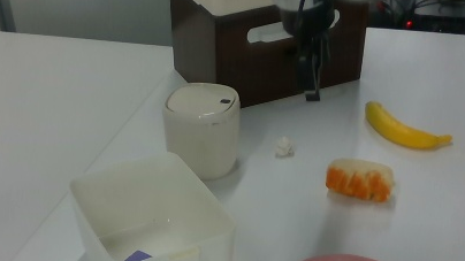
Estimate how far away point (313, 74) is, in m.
1.015
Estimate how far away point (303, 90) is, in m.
1.038
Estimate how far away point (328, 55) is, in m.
1.125
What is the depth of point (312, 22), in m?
0.980
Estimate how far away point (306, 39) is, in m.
1.004
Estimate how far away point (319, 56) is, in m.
1.033
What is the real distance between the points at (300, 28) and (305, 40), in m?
0.023
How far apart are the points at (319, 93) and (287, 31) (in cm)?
11.3
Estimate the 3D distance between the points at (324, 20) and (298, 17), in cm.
3.6
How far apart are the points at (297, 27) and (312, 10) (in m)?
0.032
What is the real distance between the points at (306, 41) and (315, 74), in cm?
5.6
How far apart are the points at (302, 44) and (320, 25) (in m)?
0.039
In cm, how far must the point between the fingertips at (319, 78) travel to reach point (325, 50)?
4.8
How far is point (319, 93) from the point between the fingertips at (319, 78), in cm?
5.3
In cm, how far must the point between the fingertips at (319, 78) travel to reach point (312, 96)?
6.0
